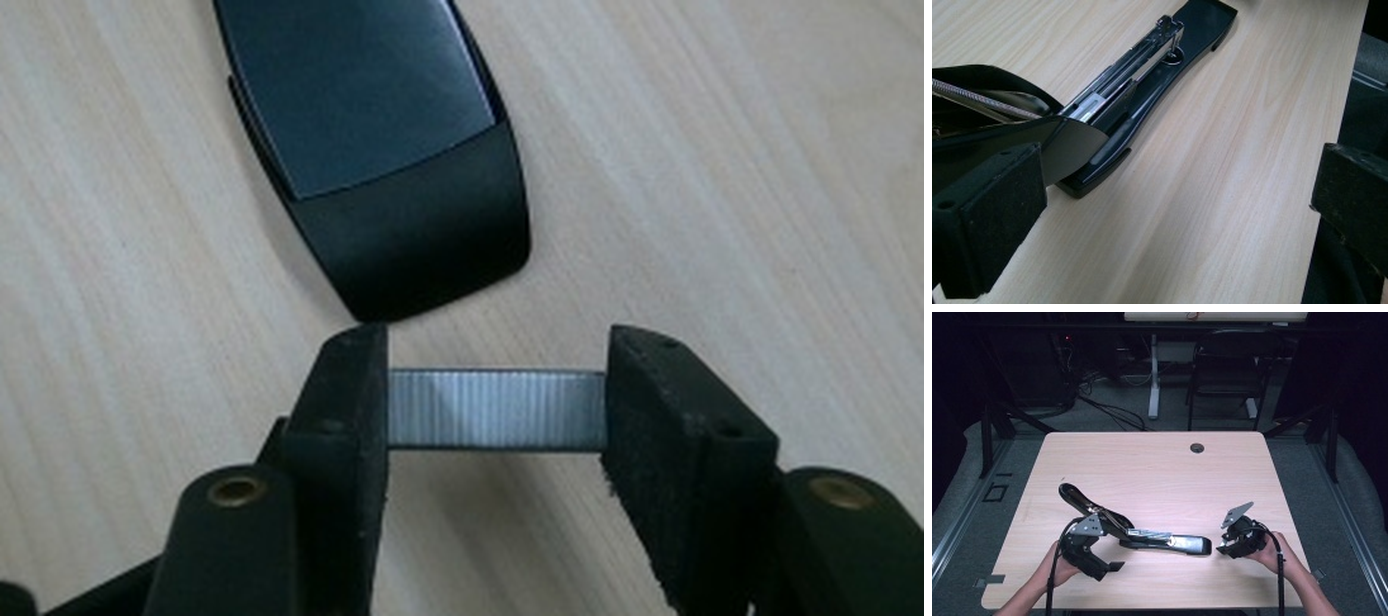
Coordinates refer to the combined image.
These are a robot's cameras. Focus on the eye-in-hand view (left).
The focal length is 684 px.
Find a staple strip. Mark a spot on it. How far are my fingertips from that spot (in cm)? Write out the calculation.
Where the fingertips would meet: at (495, 376), depth ≈ 11.2 cm
Staple strip: at (497, 410), depth ≈ 9.9 cm
Forward = object depth − fingertip depth = 9.9 − 11.2 = -1.3 cm
Right of the fingertips ≈ -0.1 cm
Down from the fingertips ≈ 0.4 cm
Total distance = √(forward² + right² + down²) = √((-1.3)² + (-0.1)² + 0.4²) = 1.4 cm
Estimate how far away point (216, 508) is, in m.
0.07
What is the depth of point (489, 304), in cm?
14.2
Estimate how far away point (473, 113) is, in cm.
13.3
